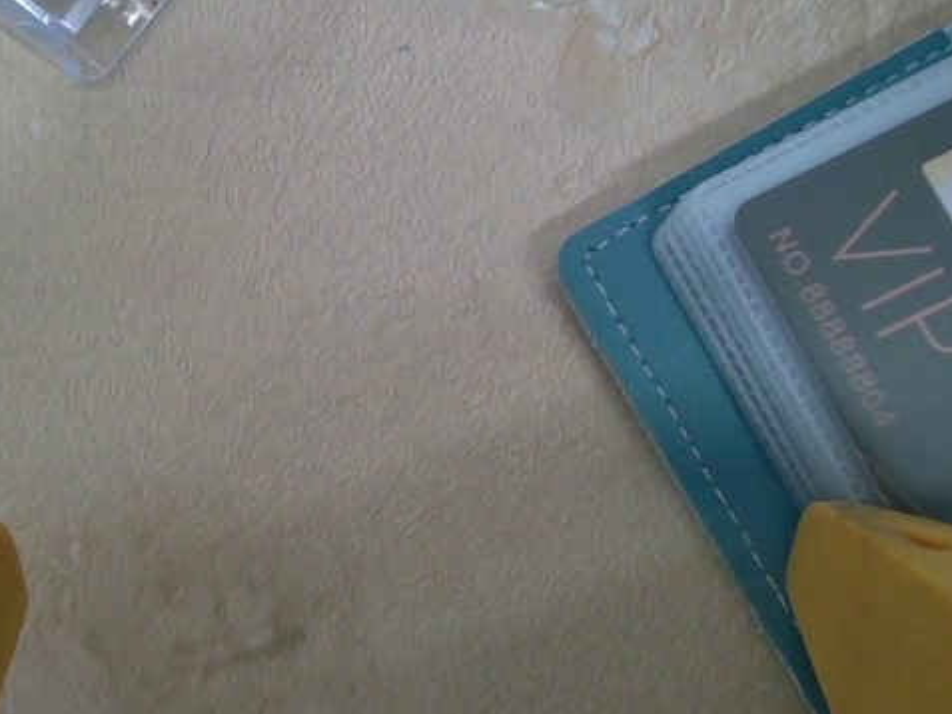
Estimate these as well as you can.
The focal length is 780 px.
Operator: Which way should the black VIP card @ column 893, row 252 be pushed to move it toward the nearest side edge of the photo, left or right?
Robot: right
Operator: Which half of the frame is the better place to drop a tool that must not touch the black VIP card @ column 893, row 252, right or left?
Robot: left
